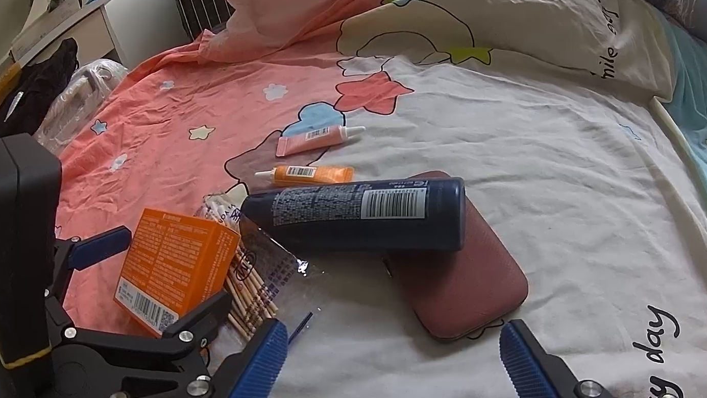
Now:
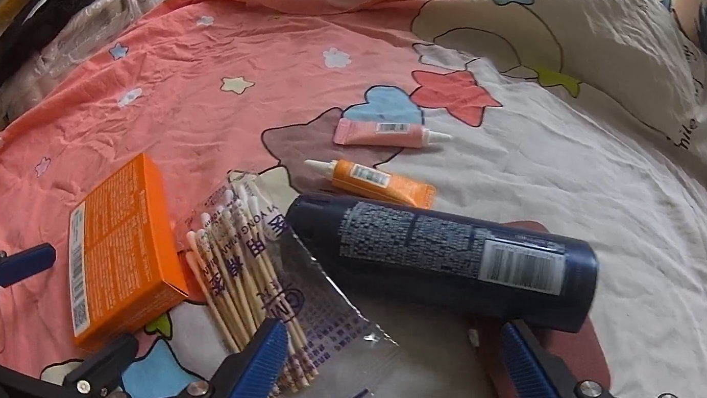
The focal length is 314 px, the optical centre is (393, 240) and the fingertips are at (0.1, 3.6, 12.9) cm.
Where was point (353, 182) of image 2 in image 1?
[289, 179]
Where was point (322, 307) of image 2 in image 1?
[269, 258]
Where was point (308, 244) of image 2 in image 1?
[256, 222]
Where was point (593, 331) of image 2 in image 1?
[502, 245]
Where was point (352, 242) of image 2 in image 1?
[279, 214]
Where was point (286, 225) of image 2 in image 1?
[241, 213]
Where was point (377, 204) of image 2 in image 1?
[299, 187]
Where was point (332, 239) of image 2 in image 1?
[268, 215]
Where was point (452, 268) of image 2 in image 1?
[342, 215]
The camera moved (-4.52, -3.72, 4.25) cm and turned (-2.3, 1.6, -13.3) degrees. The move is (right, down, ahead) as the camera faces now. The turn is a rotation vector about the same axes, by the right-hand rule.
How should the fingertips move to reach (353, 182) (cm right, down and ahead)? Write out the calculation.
In image 1: (289, 179)
Lens distortion: too large to triangulate
Estimated depth ≈ 16.6 cm
Right of the camera = (x − centre x) × depth ÷ focal length = (353 − 393) × 16.6 ÷ 314 = -2.1 cm
Down from the camera = (y − centre y) × depth ÷ focal length = (182 − 240) × 16.6 ÷ 314 = -3.1 cm
From the fingertips = (right, down, depth) − fingertips = (-2.1, -3.1, 16.6) − (0.1, 3.6, 12.9) = (-2.2, -6.7, 3.7) cm
Is that point where the fingertips would close? no
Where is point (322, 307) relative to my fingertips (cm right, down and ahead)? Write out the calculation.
In image 1: (269, 258)
Lens distortion: small
Without the rotation = (269, 258) rotated by (2.3, -1.6, 13.3) degrees = (259, 215)
Disparity in y = 215 − 307 = -92 px
Pixels from centre = 215 − 240 = -25 px
Depth = (focal length × move down − pixels from centre × move ahead) ÷ disparity = (314 × (-3.72) − (-25) × 4.25) ÷ (-92) = (-1168.08 − (-106.25)) ÷ (-92) = -1061.83 ÷ (-92) = 11.5 cm
Right of the camera = (x − centre x) × depth ÷ focal length = (322 − 393) × 11.5 ÷ 314 = -2.6 cm
Down from the camera = (y − centre y) × depth ÷ focal length = (307 − 240) × 11.5 ÷ 314 = 2.5 cm
From the fingertips = (right, down, depth) − fingertips = (-2.6, 2.5, 11.5) − (0.1, 3.6, 12.9) = (-2.7, -1.1, -1.4) cm
Is that point where the fingertips would close? maybe
